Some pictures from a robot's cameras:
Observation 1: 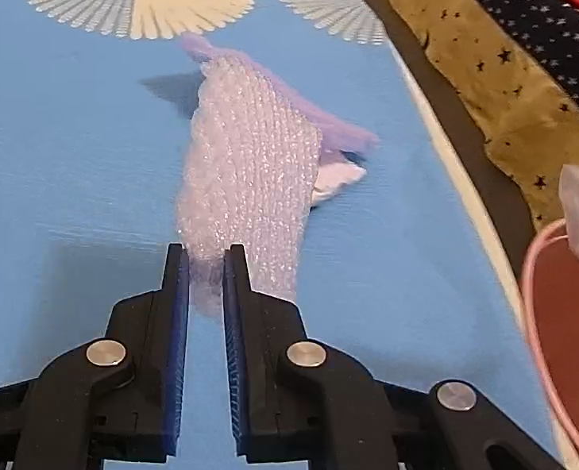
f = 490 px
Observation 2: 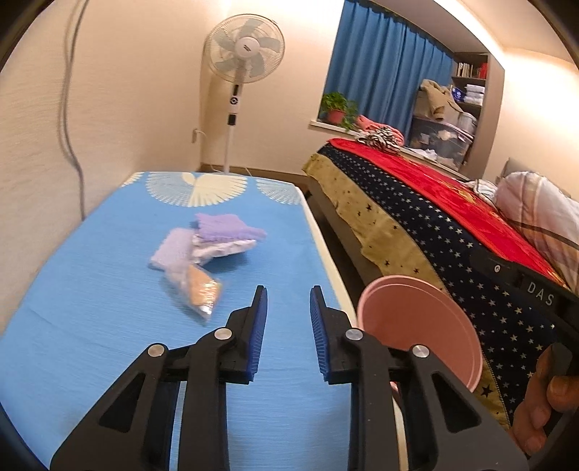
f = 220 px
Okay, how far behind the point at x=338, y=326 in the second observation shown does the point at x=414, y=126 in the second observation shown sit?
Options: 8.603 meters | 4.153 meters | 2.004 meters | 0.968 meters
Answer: 2.004 meters
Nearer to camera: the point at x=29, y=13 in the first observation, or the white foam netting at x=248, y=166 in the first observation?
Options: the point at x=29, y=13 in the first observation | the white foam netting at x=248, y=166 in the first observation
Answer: the white foam netting at x=248, y=166 in the first observation
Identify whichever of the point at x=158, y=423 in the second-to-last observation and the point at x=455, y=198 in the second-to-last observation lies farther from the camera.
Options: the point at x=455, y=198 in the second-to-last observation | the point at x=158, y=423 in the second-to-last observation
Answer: the point at x=455, y=198 in the second-to-last observation
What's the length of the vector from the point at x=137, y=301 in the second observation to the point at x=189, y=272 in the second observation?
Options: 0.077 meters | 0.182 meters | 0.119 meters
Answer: 0.077 meters
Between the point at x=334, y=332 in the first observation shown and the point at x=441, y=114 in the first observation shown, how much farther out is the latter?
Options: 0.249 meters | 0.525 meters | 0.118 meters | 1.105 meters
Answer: 0.525 meters
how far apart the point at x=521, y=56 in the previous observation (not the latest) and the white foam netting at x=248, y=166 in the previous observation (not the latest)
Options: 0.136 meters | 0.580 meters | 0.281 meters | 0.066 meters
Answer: 0.580 meters
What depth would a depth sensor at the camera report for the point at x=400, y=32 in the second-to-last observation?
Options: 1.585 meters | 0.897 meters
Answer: 0.897 meters
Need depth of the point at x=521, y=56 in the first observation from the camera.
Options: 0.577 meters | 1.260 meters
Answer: 0.577 meters
